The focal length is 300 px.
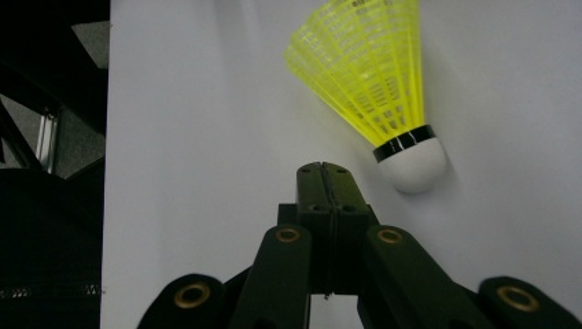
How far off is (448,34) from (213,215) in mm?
161

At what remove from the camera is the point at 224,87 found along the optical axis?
0.620 ft

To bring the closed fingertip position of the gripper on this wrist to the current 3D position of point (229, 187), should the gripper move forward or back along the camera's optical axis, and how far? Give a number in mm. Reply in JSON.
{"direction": "forward", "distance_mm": 49}

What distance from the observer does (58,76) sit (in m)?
0.332

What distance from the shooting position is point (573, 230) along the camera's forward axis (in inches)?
4.56

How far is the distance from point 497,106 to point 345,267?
12.1 centimetres

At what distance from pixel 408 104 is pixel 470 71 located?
55 millimetres

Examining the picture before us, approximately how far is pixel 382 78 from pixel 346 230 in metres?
0.078

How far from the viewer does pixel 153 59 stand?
8.46 inches

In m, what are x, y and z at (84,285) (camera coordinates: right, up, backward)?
(-0.143, -0.084, -0.205)

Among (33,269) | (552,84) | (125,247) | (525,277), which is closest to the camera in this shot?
(525,277)

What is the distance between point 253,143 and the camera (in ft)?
0.551

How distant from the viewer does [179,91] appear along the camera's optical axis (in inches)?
7.77

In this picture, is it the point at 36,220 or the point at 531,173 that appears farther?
the point at 36,220

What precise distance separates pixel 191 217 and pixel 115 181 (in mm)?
61

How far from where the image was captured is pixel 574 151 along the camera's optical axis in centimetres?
12.7

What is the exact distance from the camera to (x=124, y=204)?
0.174m

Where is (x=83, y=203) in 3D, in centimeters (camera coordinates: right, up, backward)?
(-18.5, -3.5, -26.4)

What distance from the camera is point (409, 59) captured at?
4.95 inches

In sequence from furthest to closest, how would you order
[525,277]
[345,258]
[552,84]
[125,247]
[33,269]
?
[33,269] > [125,247] > [552,84] > [525,277] > [345,258]

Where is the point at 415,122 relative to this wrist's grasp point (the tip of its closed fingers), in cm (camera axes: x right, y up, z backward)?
(4.3, 2.4, -1.1)

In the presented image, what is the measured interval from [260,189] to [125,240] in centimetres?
8.2

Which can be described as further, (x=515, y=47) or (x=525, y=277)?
(x=515, y=47)

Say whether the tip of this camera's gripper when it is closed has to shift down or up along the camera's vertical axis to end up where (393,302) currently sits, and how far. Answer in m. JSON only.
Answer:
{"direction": "down", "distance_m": 0.019}

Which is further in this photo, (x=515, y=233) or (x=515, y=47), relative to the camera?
(x=515, y=47)

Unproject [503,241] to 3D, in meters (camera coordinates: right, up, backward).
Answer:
(0.086, -0.032, -0.120)

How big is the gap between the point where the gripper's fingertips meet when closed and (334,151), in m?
0.046
